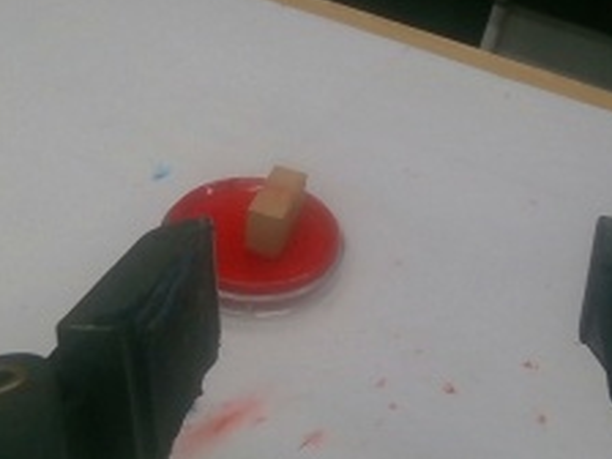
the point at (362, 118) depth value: 39 cm.
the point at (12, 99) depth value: 35 cm.
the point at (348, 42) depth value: 48 cm.
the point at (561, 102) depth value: 45 cm.
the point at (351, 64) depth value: 45 cm.
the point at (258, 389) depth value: 22 cm.
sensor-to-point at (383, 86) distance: 43 cm.
